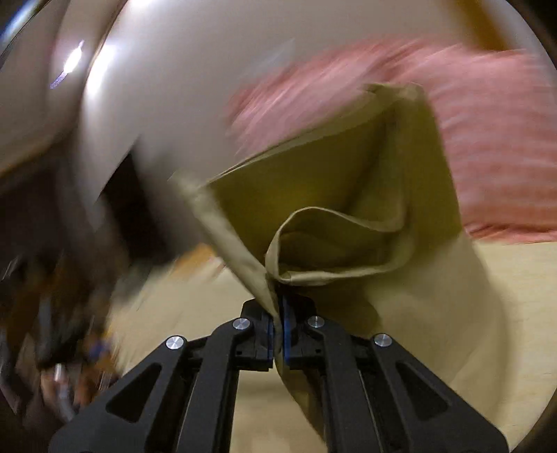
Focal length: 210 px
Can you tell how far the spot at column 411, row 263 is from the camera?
14.1 centimeters
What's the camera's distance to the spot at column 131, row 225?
108.2 centimeters
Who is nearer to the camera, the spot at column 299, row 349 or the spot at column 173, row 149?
The spot at column 299, row 349
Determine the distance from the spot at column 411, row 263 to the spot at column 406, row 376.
11.5 centimeters
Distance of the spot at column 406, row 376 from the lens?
4.6 centimeters
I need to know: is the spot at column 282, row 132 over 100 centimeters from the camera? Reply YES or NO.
NO
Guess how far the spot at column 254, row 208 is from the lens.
11.4 centimeters
